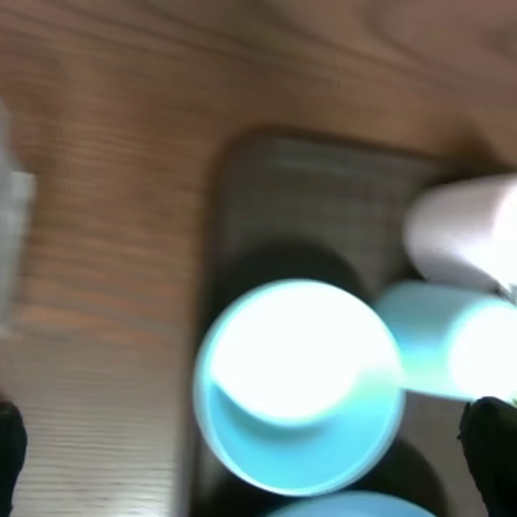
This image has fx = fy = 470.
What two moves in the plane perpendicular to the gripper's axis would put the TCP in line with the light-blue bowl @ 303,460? It's 3.7 centimeters right and 16.4 centimeters down in the gripper's frame.
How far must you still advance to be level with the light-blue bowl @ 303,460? Close to 13.1 centimeters.
